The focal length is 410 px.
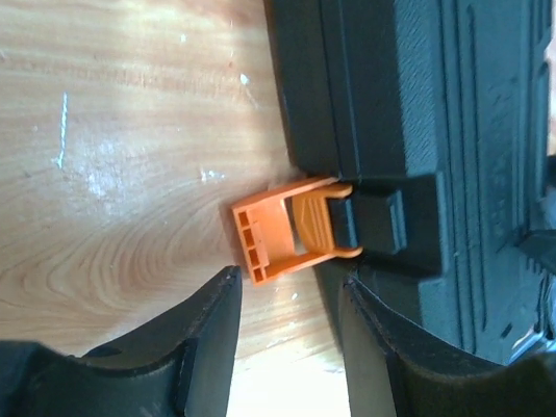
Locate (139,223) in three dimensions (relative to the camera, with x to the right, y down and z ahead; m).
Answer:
(-0.048, 0.005, 0.142)

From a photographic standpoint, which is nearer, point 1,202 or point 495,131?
point 1,202

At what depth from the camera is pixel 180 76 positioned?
14.6 centimetres

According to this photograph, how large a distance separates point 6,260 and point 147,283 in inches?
1.74

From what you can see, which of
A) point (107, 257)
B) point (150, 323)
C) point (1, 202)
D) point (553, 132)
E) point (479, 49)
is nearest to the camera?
point (150, 323)

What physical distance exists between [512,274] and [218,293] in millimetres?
168

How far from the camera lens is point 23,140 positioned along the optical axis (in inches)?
4.60

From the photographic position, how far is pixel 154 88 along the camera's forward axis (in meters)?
0.14

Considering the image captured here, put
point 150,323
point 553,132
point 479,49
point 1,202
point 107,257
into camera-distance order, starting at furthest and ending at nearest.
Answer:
point 553,132, point 479,49, point 107,257, point 1,202, point 150,323

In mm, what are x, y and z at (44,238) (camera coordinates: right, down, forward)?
(-70, 9, 123)

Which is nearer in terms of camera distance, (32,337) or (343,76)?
(32,337)

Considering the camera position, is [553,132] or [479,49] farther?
[553,132]

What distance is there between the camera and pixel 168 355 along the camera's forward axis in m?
0.07

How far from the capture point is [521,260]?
0.690 ft

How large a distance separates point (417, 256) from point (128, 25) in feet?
0.43

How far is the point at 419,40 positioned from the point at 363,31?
0.72 inches

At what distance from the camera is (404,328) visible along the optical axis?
0.09m

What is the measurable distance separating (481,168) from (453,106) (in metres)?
0.04

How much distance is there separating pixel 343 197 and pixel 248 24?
3.06 inches

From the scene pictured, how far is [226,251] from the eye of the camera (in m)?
0.17

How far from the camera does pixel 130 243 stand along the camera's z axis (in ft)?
0.46

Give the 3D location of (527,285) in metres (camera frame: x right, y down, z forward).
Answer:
(0.140, 0.043, 0.221)

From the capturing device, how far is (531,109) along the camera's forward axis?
19.0 cm
